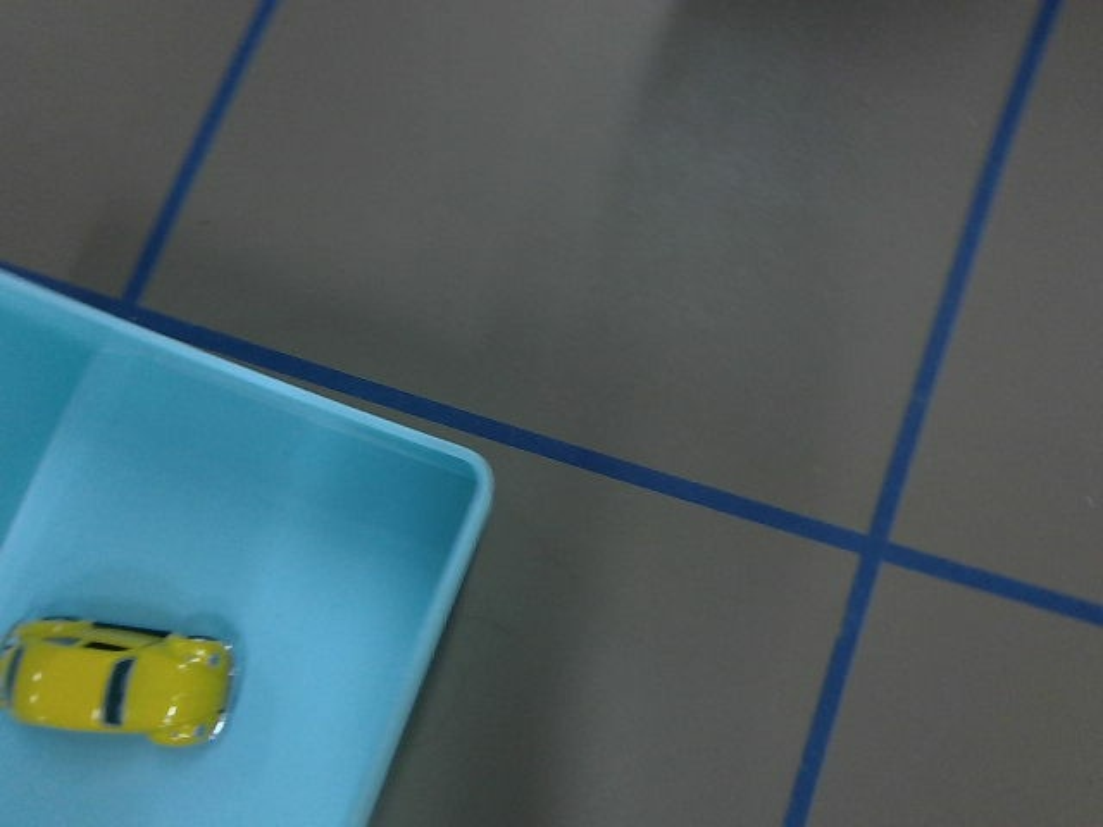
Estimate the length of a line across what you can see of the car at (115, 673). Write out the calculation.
Physical size: about 4.9 cm
Opposite edges: (106, 731), (123, 625)
Apparent size = sqrt((123 - 106)^2 + (731 - 625)^2) = 107 px
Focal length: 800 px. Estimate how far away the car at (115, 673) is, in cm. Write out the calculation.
Depth = focal length * physical size / apparent size = 800 * 4.9 / 107 = 36.6 cm
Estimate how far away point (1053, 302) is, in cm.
42.8
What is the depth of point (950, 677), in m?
0.401
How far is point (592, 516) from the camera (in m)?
0.416
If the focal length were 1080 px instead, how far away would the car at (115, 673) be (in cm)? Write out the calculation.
Depth = focal length * physical size / apparent size = 1080 * 4.9 / 107 = 49.5 cm
